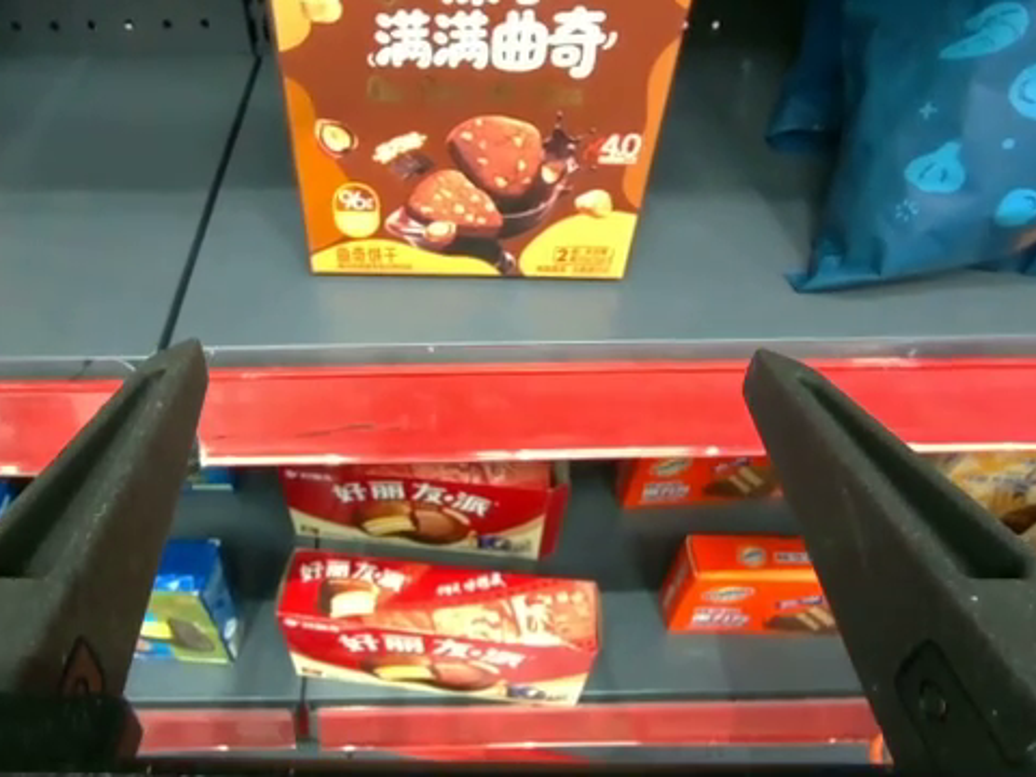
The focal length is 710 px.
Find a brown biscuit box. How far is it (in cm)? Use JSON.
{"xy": [478, 130], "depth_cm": 25.3}
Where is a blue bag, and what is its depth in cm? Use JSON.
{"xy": [963, 130], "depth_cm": 25.5}
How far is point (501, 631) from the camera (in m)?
0.501
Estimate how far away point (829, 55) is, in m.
0.358
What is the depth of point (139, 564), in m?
0.091
